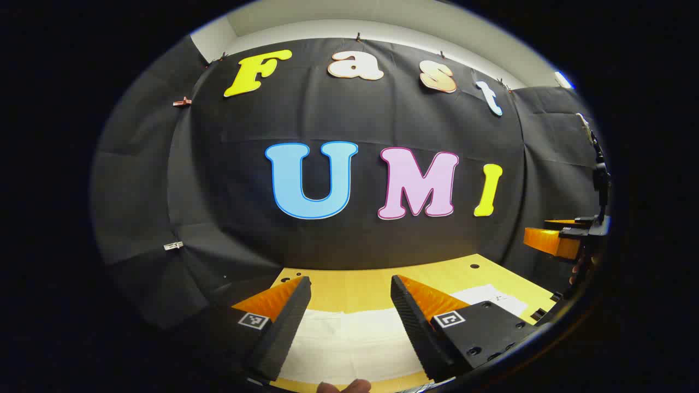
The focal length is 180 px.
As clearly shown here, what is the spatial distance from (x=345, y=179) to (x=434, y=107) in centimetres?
53.2

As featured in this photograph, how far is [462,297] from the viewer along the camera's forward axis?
0.474 m

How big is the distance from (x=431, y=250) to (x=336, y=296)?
0.524 meters

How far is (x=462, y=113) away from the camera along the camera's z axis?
60.7 cm

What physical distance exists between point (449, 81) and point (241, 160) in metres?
1.021

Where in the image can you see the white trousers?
(349, 341)

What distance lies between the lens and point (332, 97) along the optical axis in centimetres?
55.2

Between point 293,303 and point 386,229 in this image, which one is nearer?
point 293,303

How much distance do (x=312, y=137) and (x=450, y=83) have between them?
0.728 meters

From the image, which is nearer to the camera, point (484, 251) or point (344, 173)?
point (344, 173)

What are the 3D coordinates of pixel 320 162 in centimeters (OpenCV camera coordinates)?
(-10.3, -15.1, 61.4)

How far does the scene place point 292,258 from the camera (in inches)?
28.98

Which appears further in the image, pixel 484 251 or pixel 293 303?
pixel 484 251

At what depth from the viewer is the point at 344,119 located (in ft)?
1.901

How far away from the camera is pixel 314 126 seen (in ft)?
1.886

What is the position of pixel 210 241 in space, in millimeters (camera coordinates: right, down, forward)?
(-656, 225, 612)

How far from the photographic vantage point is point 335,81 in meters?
0.535

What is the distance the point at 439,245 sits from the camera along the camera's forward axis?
784mm
